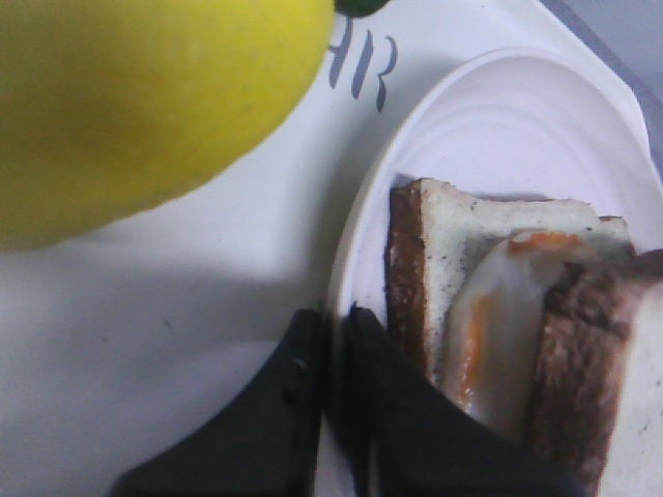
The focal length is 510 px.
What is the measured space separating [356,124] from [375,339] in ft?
0.282

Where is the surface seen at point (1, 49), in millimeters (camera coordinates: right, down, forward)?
(-35, -19, 54)

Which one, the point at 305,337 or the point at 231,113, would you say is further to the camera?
the point at 305,337

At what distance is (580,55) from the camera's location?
0.913ft

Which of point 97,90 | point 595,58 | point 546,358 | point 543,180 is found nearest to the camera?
point 97,90

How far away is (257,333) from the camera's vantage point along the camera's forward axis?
0.133 metres

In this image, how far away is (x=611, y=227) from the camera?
19.4 centimetres

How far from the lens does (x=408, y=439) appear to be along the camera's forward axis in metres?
0.067

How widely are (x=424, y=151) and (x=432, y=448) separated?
4.80 inches

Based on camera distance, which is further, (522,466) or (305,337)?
(305,337)

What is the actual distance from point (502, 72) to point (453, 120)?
0.88 inches

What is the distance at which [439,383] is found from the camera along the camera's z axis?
0.147 meters

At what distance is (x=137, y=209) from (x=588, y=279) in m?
0.111

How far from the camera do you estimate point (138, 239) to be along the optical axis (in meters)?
0.115

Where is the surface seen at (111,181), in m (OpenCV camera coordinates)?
(-0.030, -0.006, 0.069)

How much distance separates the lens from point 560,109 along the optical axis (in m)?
0.202

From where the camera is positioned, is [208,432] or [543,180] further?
[543,180]

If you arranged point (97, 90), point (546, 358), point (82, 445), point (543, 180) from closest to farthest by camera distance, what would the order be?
1. point (97, 90)
2. point (82, 445)
3. point (546, 358)
4. point (543, 180)

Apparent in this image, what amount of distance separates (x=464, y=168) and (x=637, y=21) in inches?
10.81

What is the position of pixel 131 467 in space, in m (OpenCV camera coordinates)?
(-0.042, 0.051, 0.108)

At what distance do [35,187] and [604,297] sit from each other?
0.124 m

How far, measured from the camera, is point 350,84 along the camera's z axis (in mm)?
168

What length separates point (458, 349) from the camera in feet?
0.482
